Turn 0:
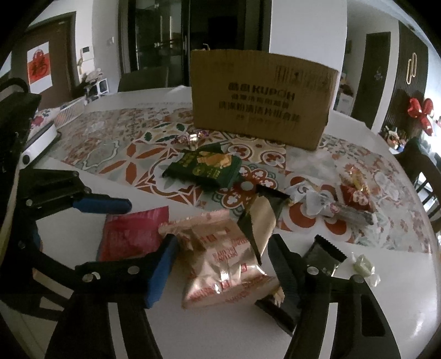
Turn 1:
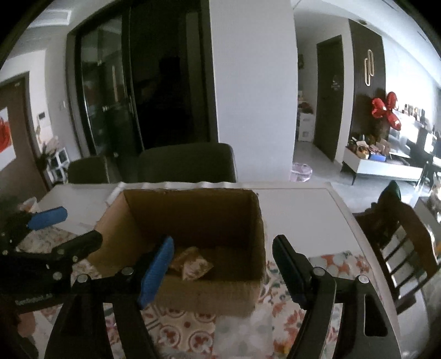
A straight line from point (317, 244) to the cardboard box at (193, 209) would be twenty-eight centimetres long.
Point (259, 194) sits forty-nine centimetres from the camera.
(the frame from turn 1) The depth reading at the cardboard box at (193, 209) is twenty-seven centimetres.
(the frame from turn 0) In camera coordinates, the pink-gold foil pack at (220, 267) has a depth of ten centimetres.
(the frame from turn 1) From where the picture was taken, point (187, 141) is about one hundred forty-six centimetres away.
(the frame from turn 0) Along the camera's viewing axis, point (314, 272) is seven centimetres out.
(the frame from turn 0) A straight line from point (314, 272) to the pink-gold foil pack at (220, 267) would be six centimetres long.
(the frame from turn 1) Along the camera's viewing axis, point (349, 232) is thirty-three centimetres out.
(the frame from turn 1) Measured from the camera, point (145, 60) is one hundred two centimetres away.
